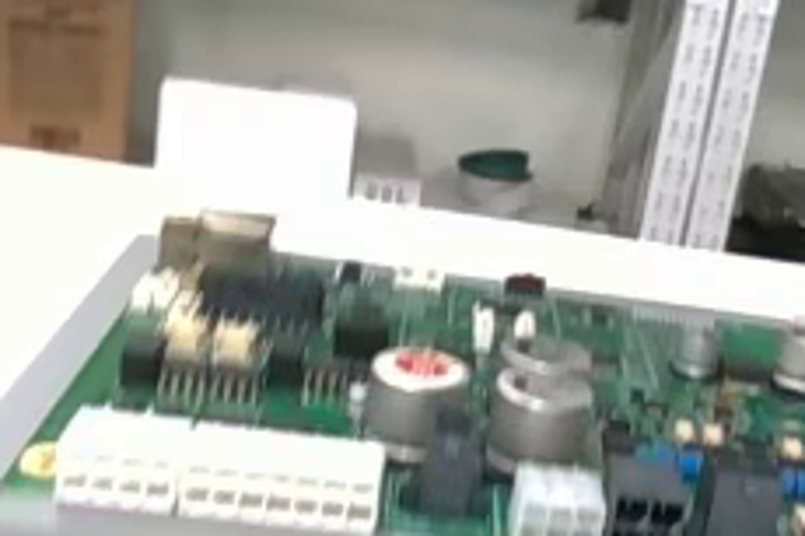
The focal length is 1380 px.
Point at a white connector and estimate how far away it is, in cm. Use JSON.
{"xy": [547, 509], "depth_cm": 23.2}
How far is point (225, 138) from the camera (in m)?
2.55
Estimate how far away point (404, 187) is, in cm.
271.8
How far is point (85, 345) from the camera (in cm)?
28.2
